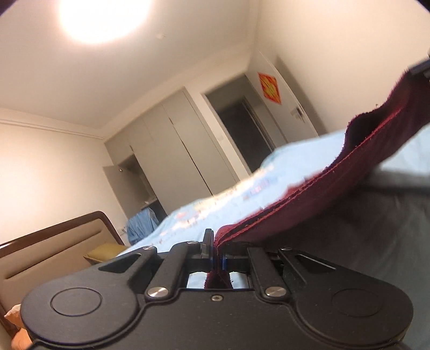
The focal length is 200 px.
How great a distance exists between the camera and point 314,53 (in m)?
1.661

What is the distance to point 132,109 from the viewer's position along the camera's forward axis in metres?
3.046

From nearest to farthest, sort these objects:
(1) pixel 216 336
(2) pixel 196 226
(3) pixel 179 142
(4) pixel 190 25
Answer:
(1) pixel 216 336
(2) pixel 196 226
(4) pixel 190 25
(3) pixel 179 142

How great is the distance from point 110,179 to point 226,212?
2626mm

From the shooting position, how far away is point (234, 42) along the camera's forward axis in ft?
8.823

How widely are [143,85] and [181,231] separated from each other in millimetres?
2614

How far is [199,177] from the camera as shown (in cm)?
304.9

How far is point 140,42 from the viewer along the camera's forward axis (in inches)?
71.63

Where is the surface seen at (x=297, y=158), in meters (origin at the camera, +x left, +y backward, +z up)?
(-0.418, -1.025, 0.143)

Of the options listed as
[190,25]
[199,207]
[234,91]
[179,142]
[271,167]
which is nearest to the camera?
[271,167]

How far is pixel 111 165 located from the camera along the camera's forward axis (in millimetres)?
3031

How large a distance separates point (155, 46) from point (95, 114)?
142.6 centimetres

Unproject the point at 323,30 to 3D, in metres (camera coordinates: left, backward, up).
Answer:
(-0.981, -1.275, 1.440)

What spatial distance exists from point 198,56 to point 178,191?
7.060ft

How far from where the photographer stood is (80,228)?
165.7 centimetres

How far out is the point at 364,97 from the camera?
1396mm

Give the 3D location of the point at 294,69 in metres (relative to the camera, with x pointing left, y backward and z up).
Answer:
(-1.007, -2.219, 1.516)

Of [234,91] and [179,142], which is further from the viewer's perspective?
[234,91]

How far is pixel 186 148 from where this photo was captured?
119.49 inches

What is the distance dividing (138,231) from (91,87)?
6.785 feet

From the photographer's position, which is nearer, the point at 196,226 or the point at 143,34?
the point at 196,226

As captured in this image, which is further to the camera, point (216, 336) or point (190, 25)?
point (190, 25)

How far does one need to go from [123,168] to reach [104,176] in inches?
24.61
